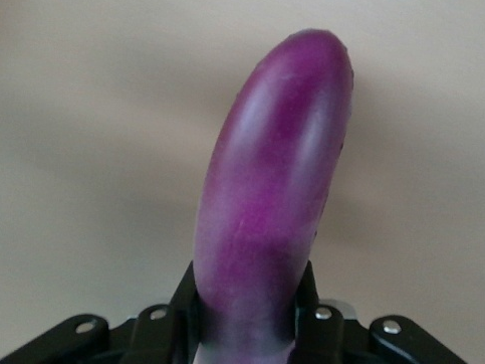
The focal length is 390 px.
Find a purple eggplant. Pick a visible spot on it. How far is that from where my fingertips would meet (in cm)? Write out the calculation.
Where the fingertips would meet: at (249, 282), depth ≈ 16.4 cm
Purple eggplant: at (278, 145), depth ≈ 10.1 cm
Ahead = object depth - fingertip depth = 10.1 - 16.4 = -6.3 cm
Right of the fingertips ≈ 1.1 cm
Down from the fingertips ≈ -6.0 cm
Distance = √(ahead² + right² + down²) = √((-6.3)² + 1.1² + (-6.0)²) = 8.8 cm
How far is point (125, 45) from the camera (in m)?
0.207
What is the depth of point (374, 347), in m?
0.106
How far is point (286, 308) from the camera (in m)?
0.120
